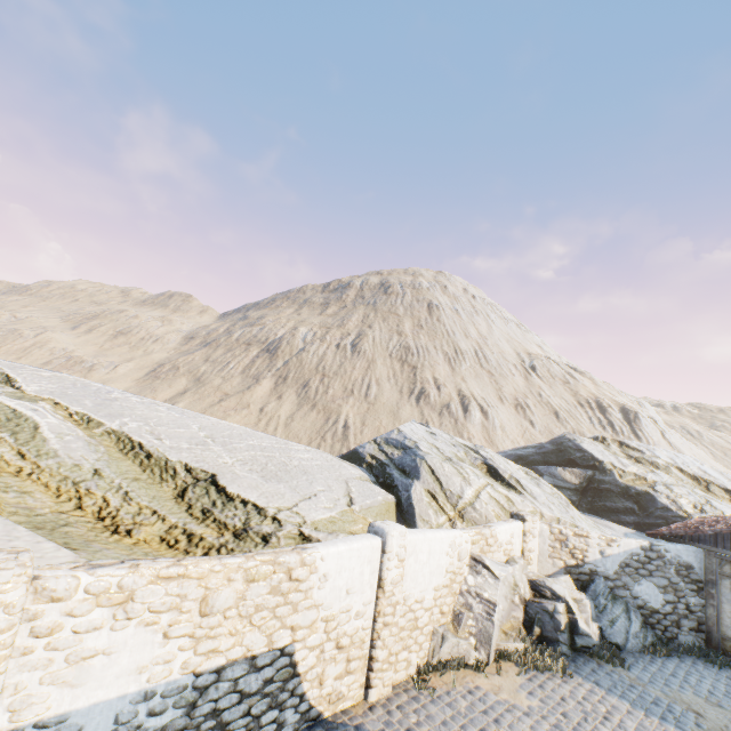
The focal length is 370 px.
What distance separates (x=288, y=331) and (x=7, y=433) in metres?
58.1

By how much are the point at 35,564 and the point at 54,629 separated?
74.1 inches

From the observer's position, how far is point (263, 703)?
5.94m

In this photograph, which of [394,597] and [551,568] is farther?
[551,568]

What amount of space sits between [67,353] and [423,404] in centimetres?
5663

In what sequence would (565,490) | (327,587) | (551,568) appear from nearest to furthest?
(327,587), (551,568), (565,490)

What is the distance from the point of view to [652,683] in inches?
363

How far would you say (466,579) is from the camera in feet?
31.7

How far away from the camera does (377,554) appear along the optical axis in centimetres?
769

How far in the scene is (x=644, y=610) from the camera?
37.7 ft

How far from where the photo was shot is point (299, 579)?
649 cm

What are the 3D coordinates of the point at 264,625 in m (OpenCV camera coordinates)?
(-1.66, 4.28, 6.02)

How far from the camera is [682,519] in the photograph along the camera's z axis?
20.1m

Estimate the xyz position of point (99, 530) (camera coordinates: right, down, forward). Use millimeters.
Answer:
(-5665, 3521, 7797)

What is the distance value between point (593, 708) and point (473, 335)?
205 feet

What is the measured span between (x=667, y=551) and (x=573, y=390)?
51.4 metres

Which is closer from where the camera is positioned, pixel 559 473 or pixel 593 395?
pixel 559 473

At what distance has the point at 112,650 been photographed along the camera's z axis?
15.3ft

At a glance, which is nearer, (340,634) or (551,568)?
(340,634)

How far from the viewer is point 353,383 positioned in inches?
1988

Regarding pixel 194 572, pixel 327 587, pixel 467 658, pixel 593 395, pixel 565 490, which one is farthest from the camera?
pixel 593 395

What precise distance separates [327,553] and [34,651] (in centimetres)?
409

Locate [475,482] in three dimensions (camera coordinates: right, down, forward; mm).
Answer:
(4026, 4277, 13352)
